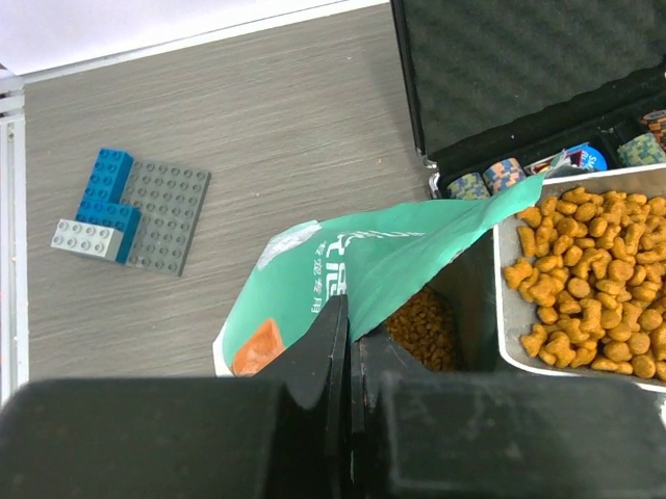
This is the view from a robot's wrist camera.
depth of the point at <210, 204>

Around 53.5 cm

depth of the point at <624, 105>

Around 47.7 cm

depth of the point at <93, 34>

Around 58.3 cm

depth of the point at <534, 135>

Around 47.5 cm

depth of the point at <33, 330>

Around 51.8 cm

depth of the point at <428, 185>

Around 51.0 cm

